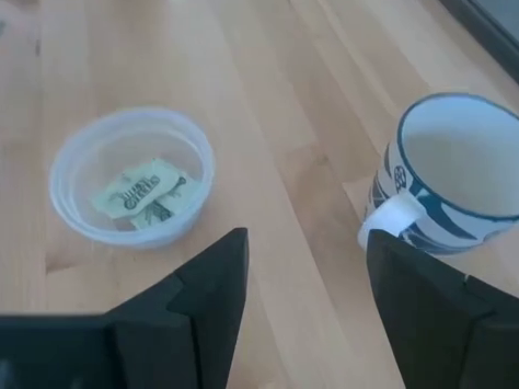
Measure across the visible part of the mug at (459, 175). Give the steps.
Actual size ≈ 9.5 cm
Opposite edges: (452, 254), (467, 94)
Size in pixels = sqrt((467 - 452)^2 + (254 - 94)^2) = 161 px
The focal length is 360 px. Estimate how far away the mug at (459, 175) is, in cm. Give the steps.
Distance from the camera = focal length * actual size / size in pixels = 360 * 9.5 / 161 = 21.2 cm
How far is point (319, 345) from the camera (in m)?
0.23
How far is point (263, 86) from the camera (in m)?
0.36
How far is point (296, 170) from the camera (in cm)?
30.7
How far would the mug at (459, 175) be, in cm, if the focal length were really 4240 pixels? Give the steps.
Distance from the camera = focal length * actual size / size in pixels = 4240 * 9.5 / 161 = 250.2 cm
